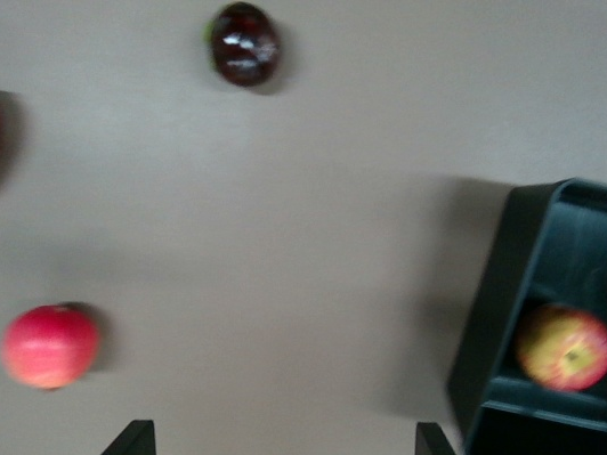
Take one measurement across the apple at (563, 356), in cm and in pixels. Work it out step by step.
Real size ≈ 7.4 cm
Edges: (556, 391), (573, 309)
Size in pixels = sqrt((573 - 556)^2 + (391 - 309)^2) = 84 px
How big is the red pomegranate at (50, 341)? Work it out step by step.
Real size ≈ 7.9 cm
Edges: (50, 305), (50, 389)
Size in pixels = 389 - 305 = 84 px
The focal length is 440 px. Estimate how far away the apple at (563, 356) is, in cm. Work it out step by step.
Depth = focal length * real size / size in pixels = 440 * 7.4 / 84 = 38.8 cm
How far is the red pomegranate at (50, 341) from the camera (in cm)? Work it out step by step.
Depth = focal length * real size / size in pixels = 440 * 7.9 / 84 = 41.4 cm
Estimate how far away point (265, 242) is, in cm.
42.9
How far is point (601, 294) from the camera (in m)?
0.425
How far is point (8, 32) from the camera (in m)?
0.391
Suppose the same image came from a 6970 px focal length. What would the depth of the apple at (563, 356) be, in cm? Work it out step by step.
Depth = focal length * real size / size in pixels = 6970 * 7.4 / 84 = 614.0 cm
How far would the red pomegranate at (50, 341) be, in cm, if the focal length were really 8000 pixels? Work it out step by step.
Depth = focal length * real size / size in pixels = 8000 * 7.9 / 84 = 752.4 cm
